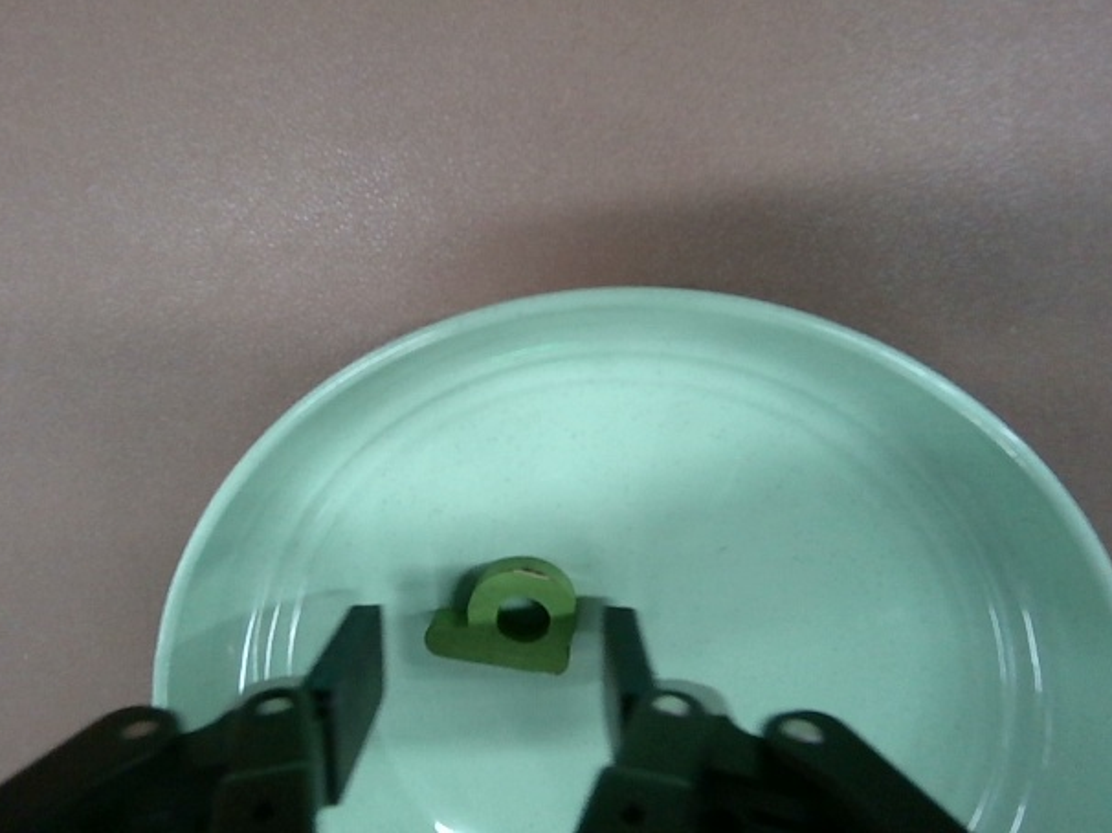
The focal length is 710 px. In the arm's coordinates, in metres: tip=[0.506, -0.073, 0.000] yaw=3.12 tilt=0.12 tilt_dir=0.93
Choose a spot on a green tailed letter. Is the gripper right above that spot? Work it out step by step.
Green tailed letter: at (507, 615)
Going straight down, the gripper lands at: (491, 662)
Offset right in the image ≈ 0.005 m
Offset up in the image ≈ 0.015 m
Image right, in the arm's axes = (cos(yaw), sin(yaw)) = (cos(3.12), sin(3.12)) = (-1.000, 0.022)
Image up, in the arm's axes = (-sin(yaw), cos(yaw)) = (-0.022, -1.000)
Move = offset right × image right + offset up × image up = 0.005 × (-1.000, 0.022) + 0.015 × (-0.022, -1.000) = (-0.005, -0.015) m
Target = tip + move = (0.506, -0.073) + (-0.005, -0.015) = (0.501, -0.088) m
Length of the move = √((-0.005)² + (-0.015)²) = 0.016 m
Lined up (within 0.02 m)? 0.016 < 0.02, so yes
